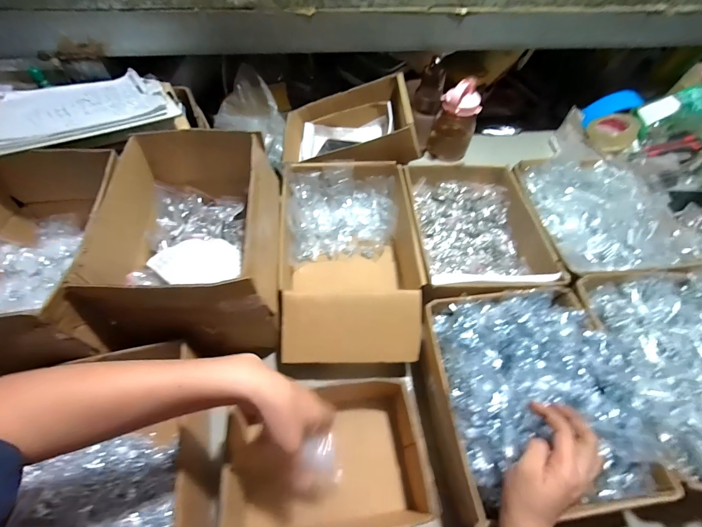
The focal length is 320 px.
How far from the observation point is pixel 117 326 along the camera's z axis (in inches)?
19.00

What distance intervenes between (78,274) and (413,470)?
518mm

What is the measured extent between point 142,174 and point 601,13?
3.354 feet

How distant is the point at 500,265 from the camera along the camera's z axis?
27.18 inches

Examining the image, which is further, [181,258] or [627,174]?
[627,174]

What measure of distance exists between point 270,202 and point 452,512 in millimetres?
556

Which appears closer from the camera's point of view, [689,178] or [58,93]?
[58,93]

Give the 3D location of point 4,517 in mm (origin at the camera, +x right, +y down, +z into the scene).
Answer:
(-245, 179, 226)

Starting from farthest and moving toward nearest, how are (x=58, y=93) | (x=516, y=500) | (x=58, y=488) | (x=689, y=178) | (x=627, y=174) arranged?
(x=689, y=178), (x=627, y=174), (x=58, y=93), (x=58, y=488), (x=516, y=500)

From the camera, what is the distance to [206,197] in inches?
27.20

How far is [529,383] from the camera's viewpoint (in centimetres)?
45.1

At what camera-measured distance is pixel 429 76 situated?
29.69 inches

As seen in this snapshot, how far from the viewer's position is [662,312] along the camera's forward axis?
0.546 m

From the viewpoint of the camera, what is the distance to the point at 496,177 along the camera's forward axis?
2.424 ft

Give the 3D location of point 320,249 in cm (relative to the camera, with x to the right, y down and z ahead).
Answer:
(-6.9, -3.1, 71.7)

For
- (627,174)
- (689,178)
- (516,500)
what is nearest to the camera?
(516,500)

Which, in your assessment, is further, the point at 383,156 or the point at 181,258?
the point at 383,156

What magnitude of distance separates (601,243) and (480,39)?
1.694ft

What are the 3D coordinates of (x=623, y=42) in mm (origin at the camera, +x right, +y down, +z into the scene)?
(673, -547, 811)

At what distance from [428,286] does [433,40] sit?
0.586 meters

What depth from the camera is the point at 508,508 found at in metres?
0.351

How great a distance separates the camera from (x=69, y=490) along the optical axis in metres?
0.421

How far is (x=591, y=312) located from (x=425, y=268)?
278 mm
